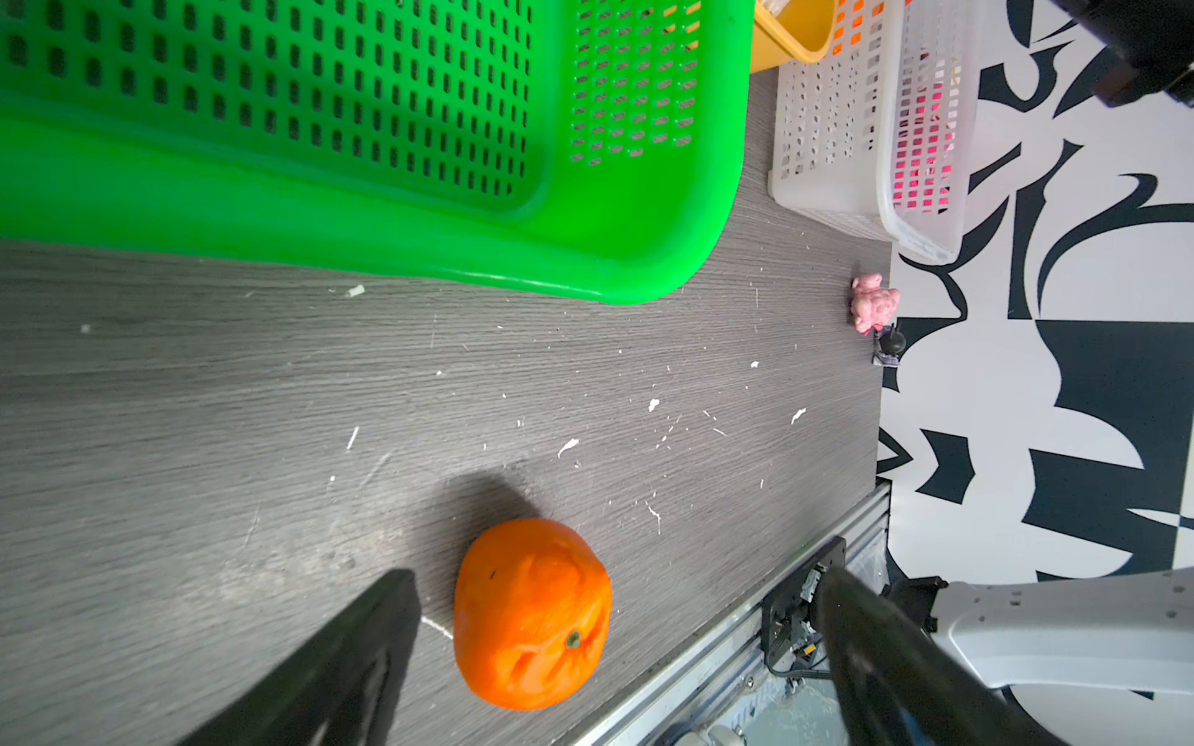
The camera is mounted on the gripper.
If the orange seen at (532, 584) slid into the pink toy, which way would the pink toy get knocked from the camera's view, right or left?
right
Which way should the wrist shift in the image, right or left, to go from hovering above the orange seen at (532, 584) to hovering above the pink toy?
right
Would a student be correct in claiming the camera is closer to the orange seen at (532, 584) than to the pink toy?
yes
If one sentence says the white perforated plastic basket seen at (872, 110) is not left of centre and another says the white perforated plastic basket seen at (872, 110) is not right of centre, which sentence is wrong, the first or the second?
the second
